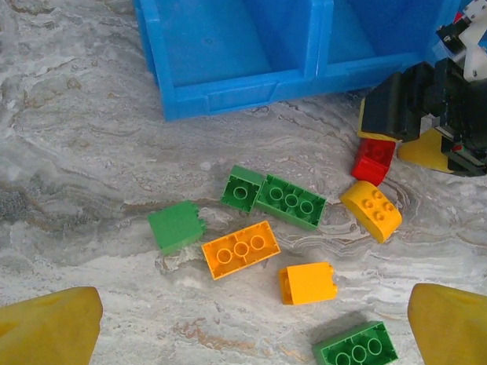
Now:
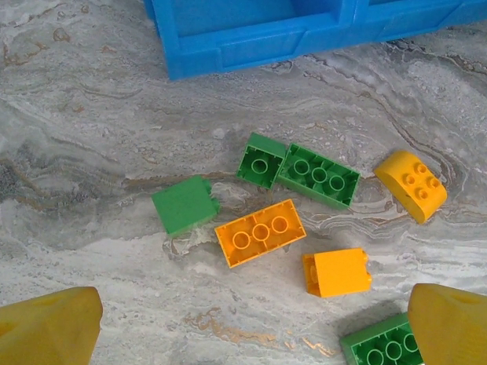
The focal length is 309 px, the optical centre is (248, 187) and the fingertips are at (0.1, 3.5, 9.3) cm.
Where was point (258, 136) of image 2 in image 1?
[240, 168]
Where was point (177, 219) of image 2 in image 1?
[169, 237]
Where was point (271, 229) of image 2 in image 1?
[250, 246]
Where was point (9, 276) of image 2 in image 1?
[16, 290]
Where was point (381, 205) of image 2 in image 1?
[346, 227]
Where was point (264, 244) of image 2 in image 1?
[244, 259]
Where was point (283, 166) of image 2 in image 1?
[260, 192]
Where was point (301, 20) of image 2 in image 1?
[274, 75]
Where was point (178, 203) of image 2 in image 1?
[170, 223]
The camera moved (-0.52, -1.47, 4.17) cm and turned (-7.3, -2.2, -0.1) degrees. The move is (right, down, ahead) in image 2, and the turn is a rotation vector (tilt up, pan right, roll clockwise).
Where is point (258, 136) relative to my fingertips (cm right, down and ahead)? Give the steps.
In image 1: (240, 168)
Lens distortion: small
Corrected for the turn = (240, 168) rotated by (7.3, 2.2, 0.1) degrees = (252, 128)
Shift in y = 128 - 136 = -8 px, too small to triangulate
Estimated depth: about 26.0 cm
Right of the camera = (x - centre x) * depth / focal length = (258 - 248) * 26.0 / 309 = 0.8 cm
Down from the camera = (y - centre y) * depth / focal length = (136 - 187) * 26.0 / 309 = -4.3 cm
Offset = (right, down, depth) - fingertips = (0.8, -4.3, 26.0) - (0.1, 3.5, 9.3) = (0.7, -7.8, 16.7) cm
Between the fingers? no
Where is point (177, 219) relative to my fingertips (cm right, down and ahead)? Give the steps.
In image 1: (169, 237)
Lens distortion: small
Corrected for the turn = (169, 237) rotated by (7.3, 2.2, 0.1) degrees = (182, 197)
Shift in y = 197 - 219 = -22 px
Pixels from centre = 197 - 187 = 10 px
Depth = (focal length * move down - pixels from centre * move ahead) / shift = (309 * (-1.47) - 10 * 4.17) / (-22) = (-454.23 - 41.7) / (-22) = -495.93 / (-22) = 22.5 cm
Right of the camera = (x - centre x) * depth / focal length = (177 - 248) * 22.5 / 309 = -5.2 cm
Down from the camera = (y - centre y) * depth / focal length = (219 - 187) * 22.5 / 309 = 2.3 cm
Offset = (right, down, depth) - fingertips = (-5.2, 2.3, 22.5) - (0.1, 3.5, 9.3) = (-5.3, -1.2, 13.2) cm
Between the fingers? no
